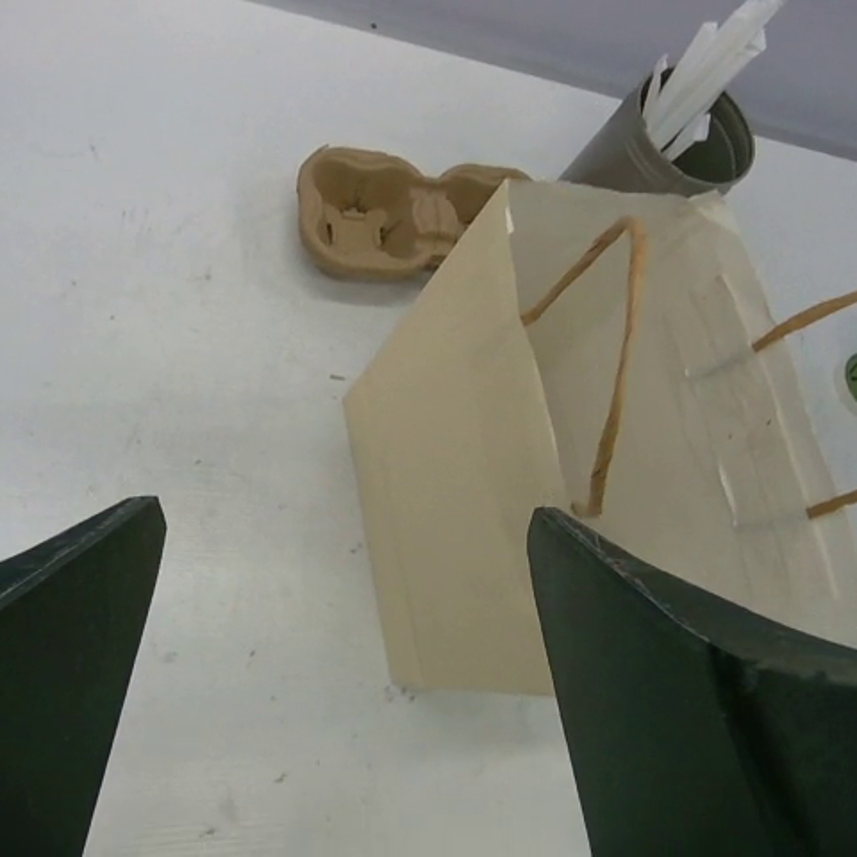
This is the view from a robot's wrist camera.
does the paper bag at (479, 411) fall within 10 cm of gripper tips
no

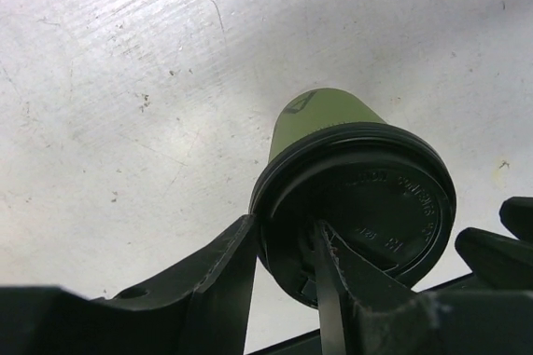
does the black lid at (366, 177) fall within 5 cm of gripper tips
yes

